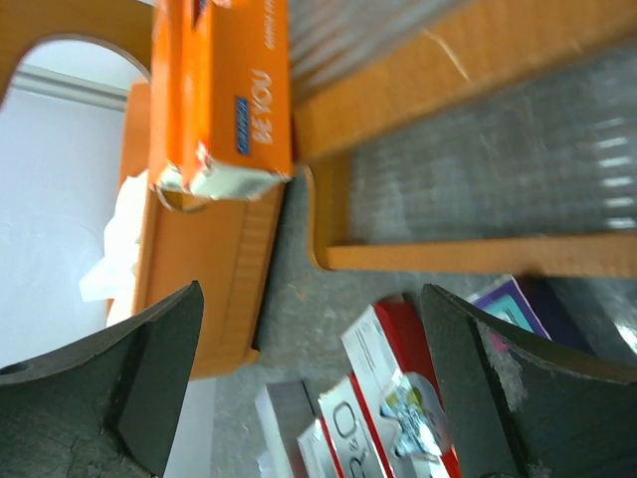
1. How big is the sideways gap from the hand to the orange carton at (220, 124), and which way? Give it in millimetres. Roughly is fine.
31 mm left.
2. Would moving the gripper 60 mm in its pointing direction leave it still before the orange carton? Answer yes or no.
No.
